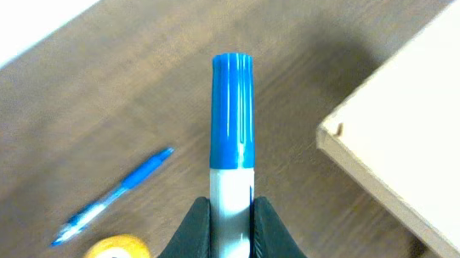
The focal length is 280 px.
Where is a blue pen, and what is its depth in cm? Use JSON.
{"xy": [76, 223], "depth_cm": 26.5}
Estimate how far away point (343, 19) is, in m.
0.319
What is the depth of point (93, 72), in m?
0.320
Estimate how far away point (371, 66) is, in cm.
30.2
